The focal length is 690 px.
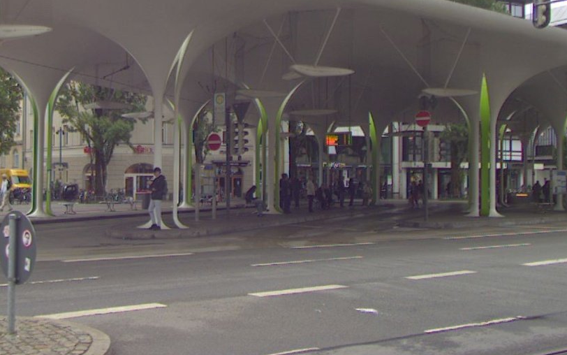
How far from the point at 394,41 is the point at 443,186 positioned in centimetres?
5271

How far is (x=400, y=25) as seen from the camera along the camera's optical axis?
2907 centimetres

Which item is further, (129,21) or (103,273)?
(129,21)

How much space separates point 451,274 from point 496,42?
20.0 m

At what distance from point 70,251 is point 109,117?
46.2 meters

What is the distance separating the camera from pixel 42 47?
25.8m

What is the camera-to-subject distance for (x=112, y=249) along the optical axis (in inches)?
529

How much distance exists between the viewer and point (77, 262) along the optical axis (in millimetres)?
11256

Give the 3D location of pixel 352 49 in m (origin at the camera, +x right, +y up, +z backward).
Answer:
(2.82, 5.35, -31.07)

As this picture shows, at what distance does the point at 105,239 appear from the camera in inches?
652

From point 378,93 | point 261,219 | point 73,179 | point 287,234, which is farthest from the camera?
point 73,179

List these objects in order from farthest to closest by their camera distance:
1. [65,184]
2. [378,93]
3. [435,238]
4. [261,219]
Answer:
[65,184] > [378,93] > [261,219] > [435,238]

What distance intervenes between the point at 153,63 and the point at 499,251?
11.1 m

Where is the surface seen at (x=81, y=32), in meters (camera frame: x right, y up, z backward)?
(-7.62, 5.31, -25.12)

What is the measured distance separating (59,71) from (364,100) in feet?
76.2

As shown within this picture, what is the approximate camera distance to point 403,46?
30.7 meters

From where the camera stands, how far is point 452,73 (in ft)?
103

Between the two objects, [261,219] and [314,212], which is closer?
[261,219]

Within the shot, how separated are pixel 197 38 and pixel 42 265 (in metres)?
11.5

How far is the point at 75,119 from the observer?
51121 mm

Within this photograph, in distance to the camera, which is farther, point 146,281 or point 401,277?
point 401,277

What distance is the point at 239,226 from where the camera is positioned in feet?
70.7

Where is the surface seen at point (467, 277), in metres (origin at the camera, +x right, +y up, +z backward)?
(2.45, -1.32, -10.25)
